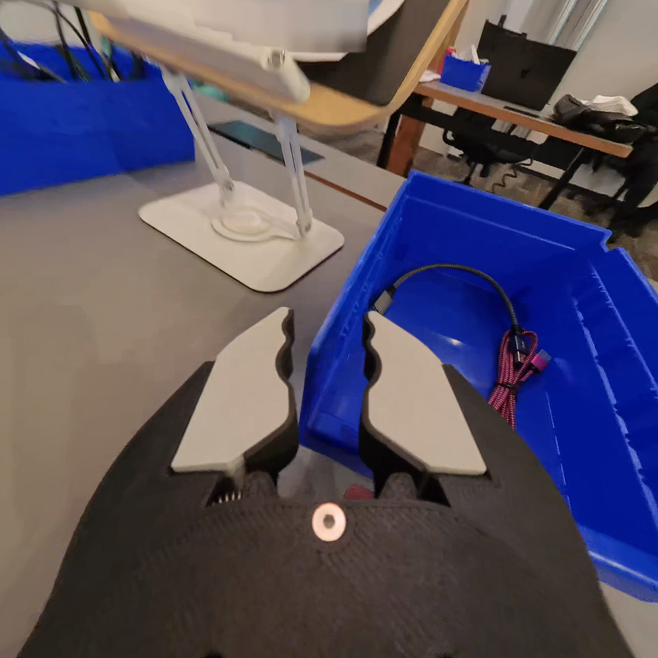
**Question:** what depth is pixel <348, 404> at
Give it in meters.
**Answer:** Approx. 0.220 meters

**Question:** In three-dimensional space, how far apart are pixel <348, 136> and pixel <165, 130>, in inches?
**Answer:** Approx. 145.1 inches

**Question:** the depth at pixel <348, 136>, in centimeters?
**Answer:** Approx. 342.3 centimeters

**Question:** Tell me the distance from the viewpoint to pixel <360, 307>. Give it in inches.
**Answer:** Approx. 8.4 inches

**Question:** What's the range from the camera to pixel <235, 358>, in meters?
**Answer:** Approx. 0.094 meters

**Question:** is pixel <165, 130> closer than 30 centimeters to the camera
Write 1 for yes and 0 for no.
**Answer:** 0

